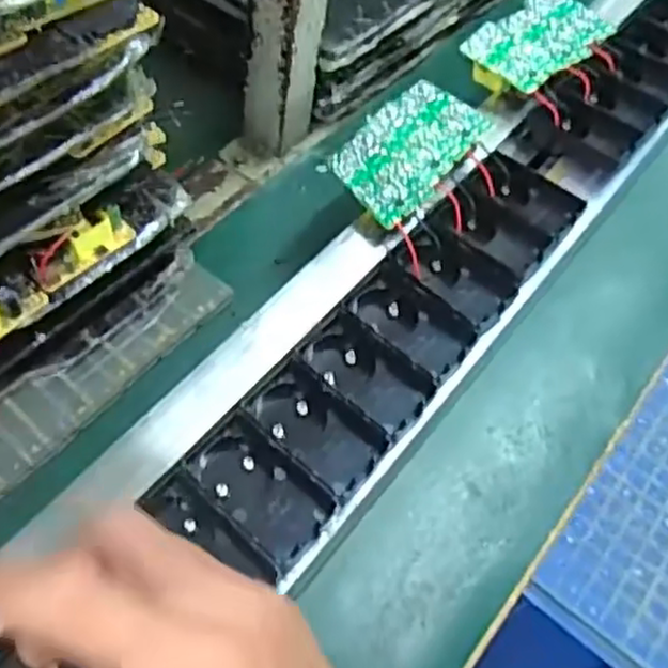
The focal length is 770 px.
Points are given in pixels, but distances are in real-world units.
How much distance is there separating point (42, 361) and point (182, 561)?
9.78 inches

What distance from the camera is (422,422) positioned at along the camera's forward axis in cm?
42.3

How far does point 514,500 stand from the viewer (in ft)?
1.565

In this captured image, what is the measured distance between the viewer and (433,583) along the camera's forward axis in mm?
446

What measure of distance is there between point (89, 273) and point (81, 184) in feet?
0.195

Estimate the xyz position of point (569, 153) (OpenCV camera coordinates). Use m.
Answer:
(0.161, -0.128, 0.551)

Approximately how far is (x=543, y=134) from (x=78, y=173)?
33.2cm

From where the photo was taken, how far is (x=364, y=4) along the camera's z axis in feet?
1.920

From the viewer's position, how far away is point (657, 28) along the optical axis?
625 millimetres

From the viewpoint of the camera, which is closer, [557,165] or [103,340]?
[103,340]

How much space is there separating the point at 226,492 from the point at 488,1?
0.529 meters

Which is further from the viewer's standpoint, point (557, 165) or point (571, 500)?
point (557, 165)

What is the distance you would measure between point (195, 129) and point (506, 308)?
1.150ft

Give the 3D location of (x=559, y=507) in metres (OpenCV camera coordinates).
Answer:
(0.127, 0.097, 0.481)

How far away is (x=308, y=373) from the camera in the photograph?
1.372 ft

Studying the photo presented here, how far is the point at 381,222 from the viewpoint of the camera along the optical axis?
0.473 meters

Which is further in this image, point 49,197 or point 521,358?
point 521,358

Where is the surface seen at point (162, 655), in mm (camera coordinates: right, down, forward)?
(-47, 86, 217)

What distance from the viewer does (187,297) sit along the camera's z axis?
50.5 centimetres

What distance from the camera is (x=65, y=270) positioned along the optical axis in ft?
1.386

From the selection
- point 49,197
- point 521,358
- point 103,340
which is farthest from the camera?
point 521,358

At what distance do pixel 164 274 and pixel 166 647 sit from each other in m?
0.319

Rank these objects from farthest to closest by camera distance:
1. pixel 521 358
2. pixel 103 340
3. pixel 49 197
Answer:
pixel 521 358, pixel 103 340, pixel 49 197
